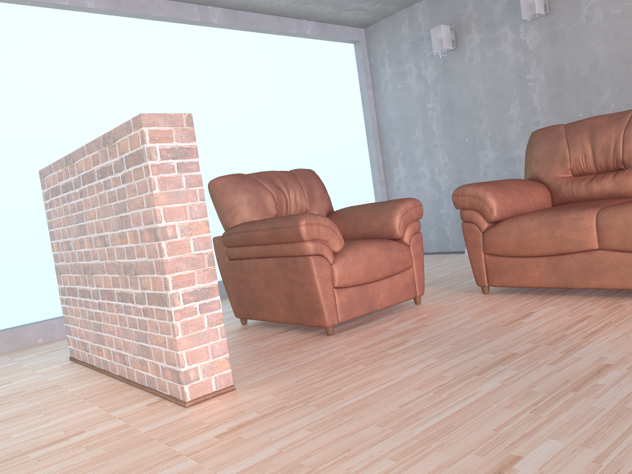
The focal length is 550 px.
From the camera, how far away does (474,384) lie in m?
1.79

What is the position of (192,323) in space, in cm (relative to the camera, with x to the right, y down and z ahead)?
(-45, 32, 200)

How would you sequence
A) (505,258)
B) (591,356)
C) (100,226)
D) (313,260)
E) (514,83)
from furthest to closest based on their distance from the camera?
(514,83) → (505,258) → (313,260) → (100,226) → (591,356)

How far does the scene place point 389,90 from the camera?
5.74m

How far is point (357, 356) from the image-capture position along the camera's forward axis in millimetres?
2304

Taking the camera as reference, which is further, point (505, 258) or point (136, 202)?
point (505, 258)

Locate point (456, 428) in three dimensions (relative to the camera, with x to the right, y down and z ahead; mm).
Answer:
(380, 518, 1483)

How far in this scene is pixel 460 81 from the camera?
16.7 ft

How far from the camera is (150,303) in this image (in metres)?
2.08

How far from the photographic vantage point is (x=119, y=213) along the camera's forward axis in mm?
2191

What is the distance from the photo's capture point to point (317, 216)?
2686 mm

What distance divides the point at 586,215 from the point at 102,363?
2462 millimetres

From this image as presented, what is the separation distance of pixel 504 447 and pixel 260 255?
5.95 ft

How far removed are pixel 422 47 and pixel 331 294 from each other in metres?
3.53

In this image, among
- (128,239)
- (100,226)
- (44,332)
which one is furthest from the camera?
(44,332)

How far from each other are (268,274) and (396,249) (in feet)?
2.36

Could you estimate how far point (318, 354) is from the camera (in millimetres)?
2422

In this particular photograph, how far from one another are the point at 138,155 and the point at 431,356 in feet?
4.42

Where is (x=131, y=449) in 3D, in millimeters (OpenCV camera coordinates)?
(-558, 642, 1658)

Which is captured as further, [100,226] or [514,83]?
[514,83]

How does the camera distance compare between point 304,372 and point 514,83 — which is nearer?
point 304,372

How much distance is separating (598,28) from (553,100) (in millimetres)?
602

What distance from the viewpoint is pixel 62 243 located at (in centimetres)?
285
